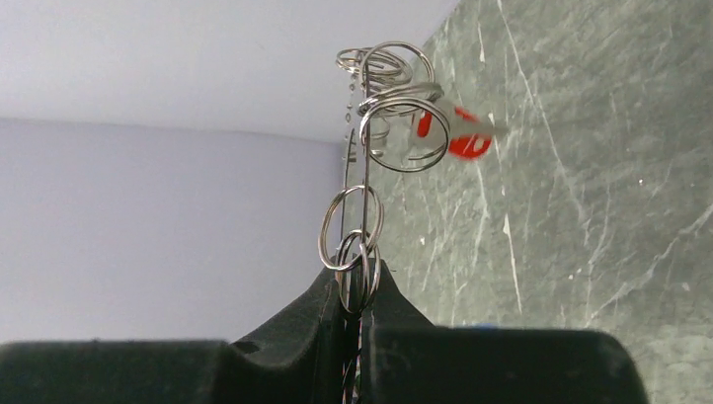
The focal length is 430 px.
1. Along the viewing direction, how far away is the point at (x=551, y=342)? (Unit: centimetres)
Roughly 3.2 centimetres.
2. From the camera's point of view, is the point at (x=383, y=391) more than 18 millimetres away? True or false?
True
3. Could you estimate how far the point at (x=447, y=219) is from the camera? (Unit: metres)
Close to 0.539 metres.
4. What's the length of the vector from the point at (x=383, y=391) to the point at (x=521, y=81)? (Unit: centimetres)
Estimated: 43.9 centimetres.
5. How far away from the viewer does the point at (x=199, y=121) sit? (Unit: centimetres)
Roughly 83.9 centimetres.
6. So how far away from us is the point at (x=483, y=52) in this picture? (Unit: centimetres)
Approximately 47.5 centimetres.
